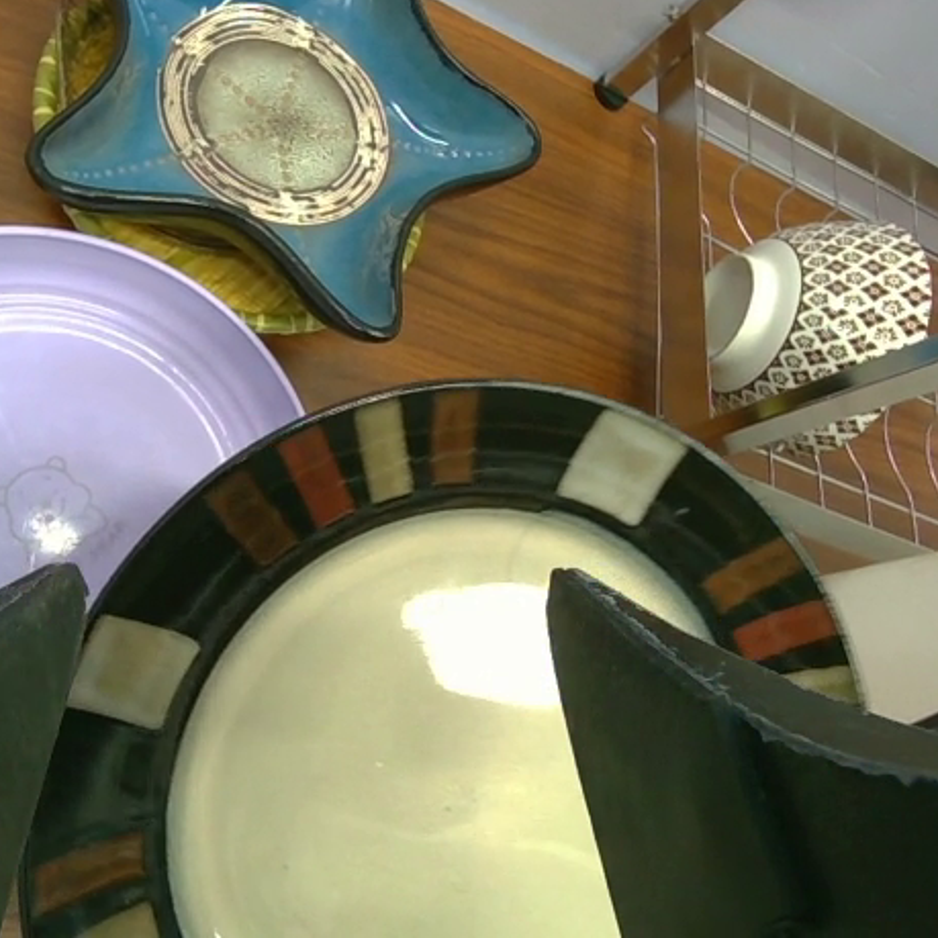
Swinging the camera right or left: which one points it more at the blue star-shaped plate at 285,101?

Left

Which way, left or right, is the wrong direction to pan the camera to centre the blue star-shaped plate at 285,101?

Right

